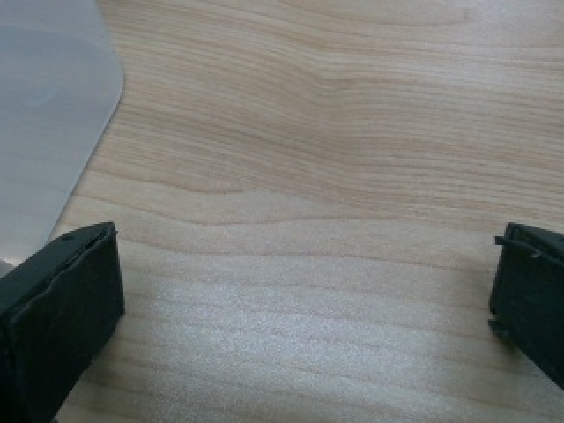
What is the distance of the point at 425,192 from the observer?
110 mm

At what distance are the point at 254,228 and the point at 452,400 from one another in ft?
0.203

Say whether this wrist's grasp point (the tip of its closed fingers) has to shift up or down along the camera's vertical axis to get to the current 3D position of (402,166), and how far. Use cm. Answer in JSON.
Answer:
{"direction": "up", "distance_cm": 2.2}

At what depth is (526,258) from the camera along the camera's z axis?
0.075 metres

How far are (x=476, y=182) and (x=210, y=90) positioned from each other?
8.8cm

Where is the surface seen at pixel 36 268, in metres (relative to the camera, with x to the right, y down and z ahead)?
(-0.042, 0.010, 0.064)

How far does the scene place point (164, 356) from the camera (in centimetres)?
8.9

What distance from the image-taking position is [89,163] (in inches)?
4.43

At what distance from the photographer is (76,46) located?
131 millimetres

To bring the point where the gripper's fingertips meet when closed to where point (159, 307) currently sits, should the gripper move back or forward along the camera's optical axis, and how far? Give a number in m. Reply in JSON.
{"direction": "back", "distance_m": 0.019}

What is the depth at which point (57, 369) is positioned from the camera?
6.4 cm

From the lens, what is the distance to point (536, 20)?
14.6 cm

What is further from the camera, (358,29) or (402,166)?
(358,29)

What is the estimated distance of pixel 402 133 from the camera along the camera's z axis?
4.73 inches

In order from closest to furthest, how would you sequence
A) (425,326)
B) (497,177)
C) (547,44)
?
1. (425,326)
2. (497,177)
3. (547,44)

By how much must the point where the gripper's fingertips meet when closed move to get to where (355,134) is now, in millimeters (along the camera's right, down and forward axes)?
(17, -32, 7)

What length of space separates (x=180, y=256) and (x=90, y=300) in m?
0.030

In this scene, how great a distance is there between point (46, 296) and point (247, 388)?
4.7 cm

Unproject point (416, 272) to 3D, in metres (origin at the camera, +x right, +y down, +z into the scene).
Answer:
(0.035, 0.016, 0.100)

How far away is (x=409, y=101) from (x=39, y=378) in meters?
0.122

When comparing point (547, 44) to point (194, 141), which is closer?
point (194, 141)

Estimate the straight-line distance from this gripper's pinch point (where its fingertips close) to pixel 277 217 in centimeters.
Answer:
1.2

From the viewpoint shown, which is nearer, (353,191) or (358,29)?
(353,191)

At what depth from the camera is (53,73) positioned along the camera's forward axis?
125 mm

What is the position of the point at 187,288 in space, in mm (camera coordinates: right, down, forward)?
(-24, 19, 96)

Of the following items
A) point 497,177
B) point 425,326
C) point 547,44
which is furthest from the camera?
point 547,44

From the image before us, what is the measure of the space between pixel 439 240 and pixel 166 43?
4.48 inches
